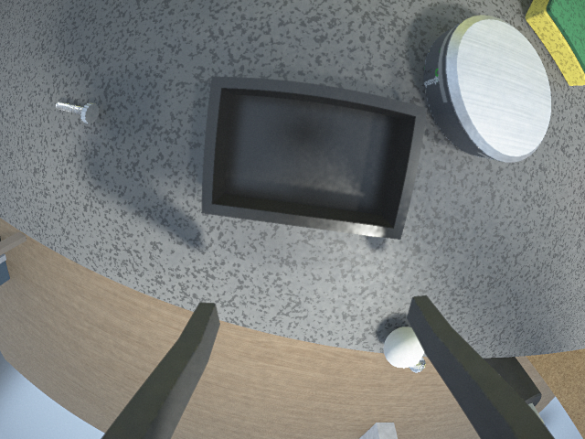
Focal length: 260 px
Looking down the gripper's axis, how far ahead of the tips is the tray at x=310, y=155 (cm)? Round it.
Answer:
5
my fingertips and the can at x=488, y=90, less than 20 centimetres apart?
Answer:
yes
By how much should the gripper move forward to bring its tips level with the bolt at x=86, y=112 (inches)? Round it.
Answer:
2
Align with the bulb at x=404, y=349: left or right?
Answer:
right
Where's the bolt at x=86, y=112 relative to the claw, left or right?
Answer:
left
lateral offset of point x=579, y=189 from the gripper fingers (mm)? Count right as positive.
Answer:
+256
